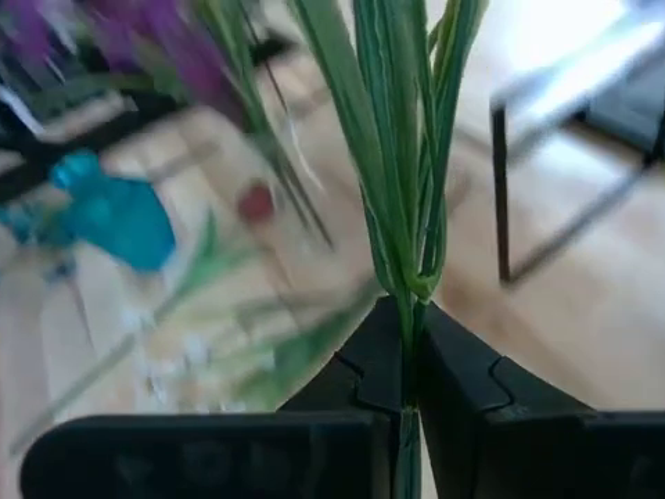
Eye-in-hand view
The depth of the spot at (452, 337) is 8.0 cm.
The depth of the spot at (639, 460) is 3.3 cm.
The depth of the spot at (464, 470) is 6.2 cm.
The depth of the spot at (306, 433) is 3.4 cm.
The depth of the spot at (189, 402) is 39.4 cm.
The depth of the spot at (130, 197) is 45.2 cm.
